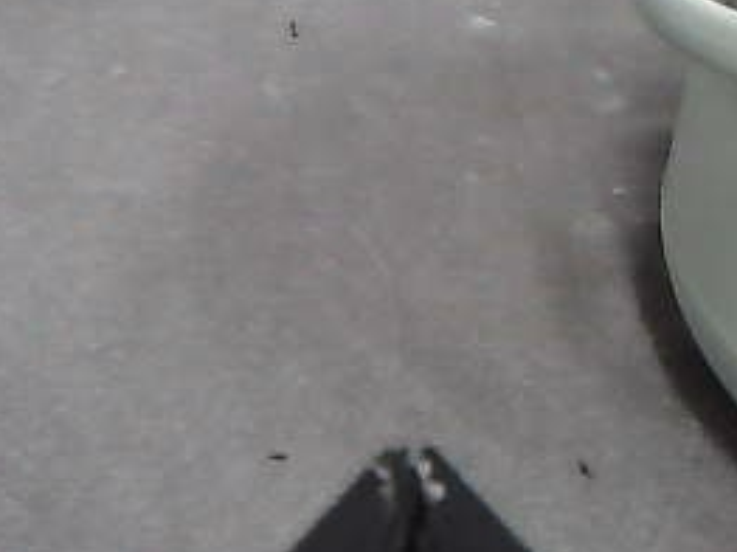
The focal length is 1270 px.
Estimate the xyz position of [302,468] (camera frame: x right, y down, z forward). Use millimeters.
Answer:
(-15, 45, 299)

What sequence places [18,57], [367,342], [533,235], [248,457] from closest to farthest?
1. [248,457]
2. [367,342]
3. [533,235]
4. [18,57]

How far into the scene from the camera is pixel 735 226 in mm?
278

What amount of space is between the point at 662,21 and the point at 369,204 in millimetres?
172

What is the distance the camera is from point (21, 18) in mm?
503

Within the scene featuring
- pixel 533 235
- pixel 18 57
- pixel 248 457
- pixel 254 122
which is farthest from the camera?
pixel 18 57

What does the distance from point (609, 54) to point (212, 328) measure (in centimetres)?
22.7

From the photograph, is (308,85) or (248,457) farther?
(308,85)

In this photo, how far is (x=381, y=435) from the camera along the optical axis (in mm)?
310

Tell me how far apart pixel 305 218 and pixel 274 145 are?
46 millimetres

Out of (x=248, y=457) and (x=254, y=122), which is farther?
(x=254, y=122)

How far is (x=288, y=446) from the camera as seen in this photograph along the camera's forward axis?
0.305 meters

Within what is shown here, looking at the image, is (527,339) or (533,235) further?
(533,235)

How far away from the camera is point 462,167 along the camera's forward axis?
1.365ft

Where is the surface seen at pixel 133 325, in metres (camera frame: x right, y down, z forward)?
(-0.062, 0.013, 0.341)

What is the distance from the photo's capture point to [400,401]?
0.320 m

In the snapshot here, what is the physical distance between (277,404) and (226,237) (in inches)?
3.02

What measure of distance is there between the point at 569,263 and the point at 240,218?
3.93 inches

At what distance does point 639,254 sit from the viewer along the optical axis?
14.87 inches

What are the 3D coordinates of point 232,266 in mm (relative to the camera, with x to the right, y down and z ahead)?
(-39, -3, 365)

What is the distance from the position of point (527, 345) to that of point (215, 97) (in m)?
0.170

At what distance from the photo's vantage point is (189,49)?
1.594 ft

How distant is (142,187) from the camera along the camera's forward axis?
1.309 ft
